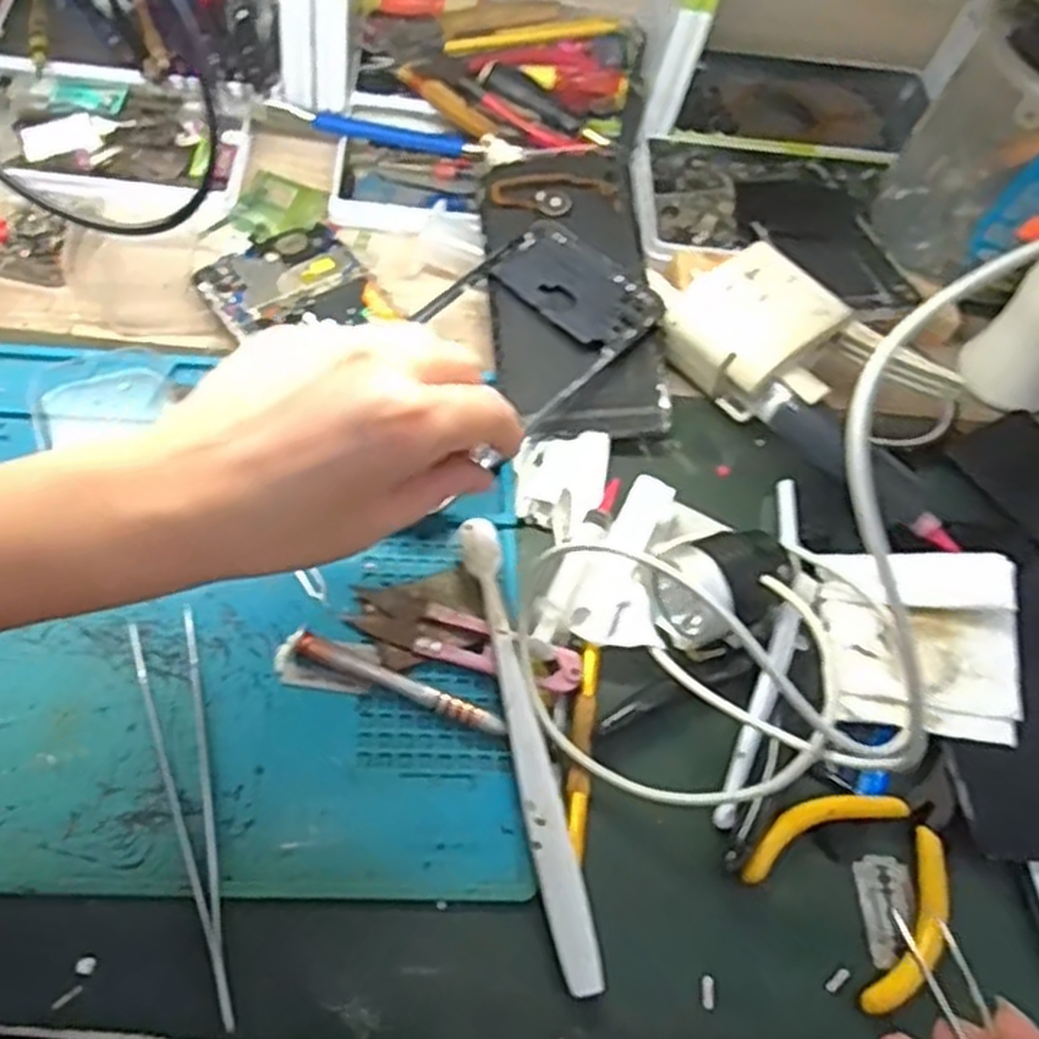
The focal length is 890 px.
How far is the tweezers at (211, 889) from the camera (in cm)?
33.2
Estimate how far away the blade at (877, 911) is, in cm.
34.0
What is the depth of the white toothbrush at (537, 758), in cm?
35.3
